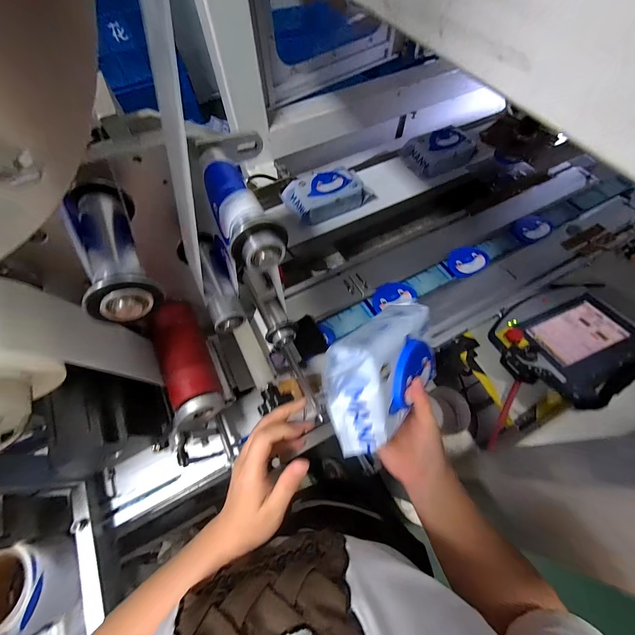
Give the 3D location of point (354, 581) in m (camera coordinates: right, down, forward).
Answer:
(0.028, 0.201, 0.220)

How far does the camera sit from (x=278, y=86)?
2.850ft

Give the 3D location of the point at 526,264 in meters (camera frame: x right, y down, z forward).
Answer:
(0.453, -0.114, 0.626)

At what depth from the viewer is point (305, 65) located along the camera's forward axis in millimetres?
871

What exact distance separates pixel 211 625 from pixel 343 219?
0.741 meters

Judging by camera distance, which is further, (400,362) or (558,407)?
(558,407)

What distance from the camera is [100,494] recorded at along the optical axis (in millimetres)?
442

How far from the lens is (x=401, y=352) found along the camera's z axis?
12.65 inches

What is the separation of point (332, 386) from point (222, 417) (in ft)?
0.900

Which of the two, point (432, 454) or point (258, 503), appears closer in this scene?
point (258, 503)

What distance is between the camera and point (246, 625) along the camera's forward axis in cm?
20.1

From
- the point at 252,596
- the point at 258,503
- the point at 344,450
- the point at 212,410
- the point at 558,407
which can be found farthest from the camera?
the point at 558,407

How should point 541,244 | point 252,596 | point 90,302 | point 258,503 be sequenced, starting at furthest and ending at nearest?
point 541,244
point 258,503
point 252,596
point 90,302

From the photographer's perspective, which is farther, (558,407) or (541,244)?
(541,244)

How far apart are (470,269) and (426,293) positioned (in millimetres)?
117

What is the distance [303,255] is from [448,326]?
41.3cm

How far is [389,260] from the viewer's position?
0.774 metres

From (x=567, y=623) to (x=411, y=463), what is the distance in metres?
0.160

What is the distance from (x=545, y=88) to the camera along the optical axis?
15.5 cm

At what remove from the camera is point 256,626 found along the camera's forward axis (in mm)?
200

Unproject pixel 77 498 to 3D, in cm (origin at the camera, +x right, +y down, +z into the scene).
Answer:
(-34.9, 26.3, 42.1)

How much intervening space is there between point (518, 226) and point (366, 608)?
30.11 inches

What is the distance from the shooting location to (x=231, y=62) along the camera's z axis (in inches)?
26.90
